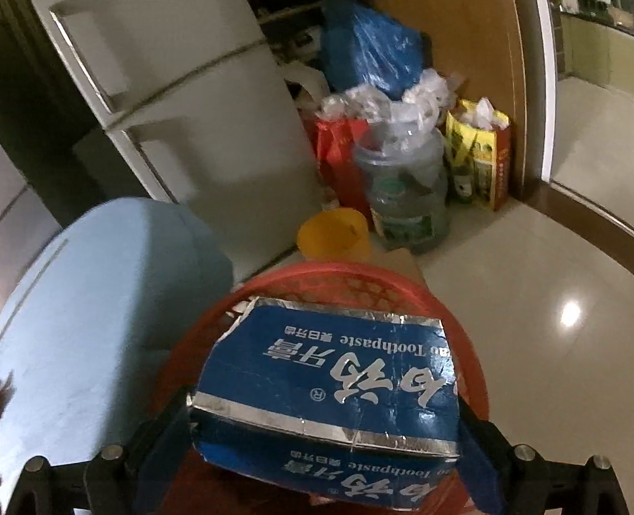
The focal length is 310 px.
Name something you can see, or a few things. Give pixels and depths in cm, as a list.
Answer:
- red basket (464,343): 17.4 cm
- toothpaste box (328,399): 8.8 cm

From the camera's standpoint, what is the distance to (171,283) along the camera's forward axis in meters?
0.262

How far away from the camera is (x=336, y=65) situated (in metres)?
1.045

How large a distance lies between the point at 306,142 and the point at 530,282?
817mm

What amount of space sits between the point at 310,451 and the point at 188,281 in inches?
9.30

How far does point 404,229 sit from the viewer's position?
0.891m

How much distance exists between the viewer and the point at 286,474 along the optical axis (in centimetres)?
8.8

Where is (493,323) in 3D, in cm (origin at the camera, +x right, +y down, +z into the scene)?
(46.9, 15.9, 71.2)

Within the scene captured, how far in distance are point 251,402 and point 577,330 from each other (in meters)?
0.899

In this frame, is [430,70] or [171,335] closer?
[171,335]

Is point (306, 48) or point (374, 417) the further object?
point (306, 48)

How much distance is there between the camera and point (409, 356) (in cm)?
10.3

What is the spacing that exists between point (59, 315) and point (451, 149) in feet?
3.531

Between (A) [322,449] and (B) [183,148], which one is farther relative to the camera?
(B) [183,148]

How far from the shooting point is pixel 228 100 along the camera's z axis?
765 mm

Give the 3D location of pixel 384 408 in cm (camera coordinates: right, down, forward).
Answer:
(2.1, 4.6, 8.5)

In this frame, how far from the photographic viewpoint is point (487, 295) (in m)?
0.774

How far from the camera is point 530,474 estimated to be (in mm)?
50
